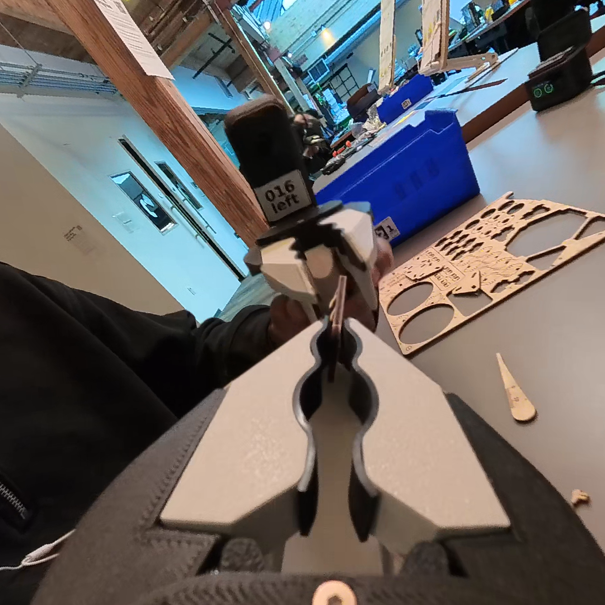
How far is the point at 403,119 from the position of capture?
1.561 meters

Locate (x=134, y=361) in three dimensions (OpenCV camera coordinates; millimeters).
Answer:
(-179, 69, 407)

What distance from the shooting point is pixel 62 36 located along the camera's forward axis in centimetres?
477.6

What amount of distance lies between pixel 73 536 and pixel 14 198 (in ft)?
15.930

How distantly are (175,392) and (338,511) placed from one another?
27.6 centimetres

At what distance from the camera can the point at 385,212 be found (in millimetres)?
498

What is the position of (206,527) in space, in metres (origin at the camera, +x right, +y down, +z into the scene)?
(-0.017, 0.040, 0.060)

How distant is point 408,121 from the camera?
1400 millimetres

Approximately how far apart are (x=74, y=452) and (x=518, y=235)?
43.1 cm

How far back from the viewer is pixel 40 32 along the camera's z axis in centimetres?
453.1

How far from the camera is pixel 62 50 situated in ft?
16.133

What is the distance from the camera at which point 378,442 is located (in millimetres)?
75

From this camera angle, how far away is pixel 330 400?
318 millimetres

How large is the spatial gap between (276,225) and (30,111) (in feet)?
16.720

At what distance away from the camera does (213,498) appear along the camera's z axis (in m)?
0.065

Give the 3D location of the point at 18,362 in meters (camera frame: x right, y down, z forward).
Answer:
(-0.236, 0.055, 0.327)
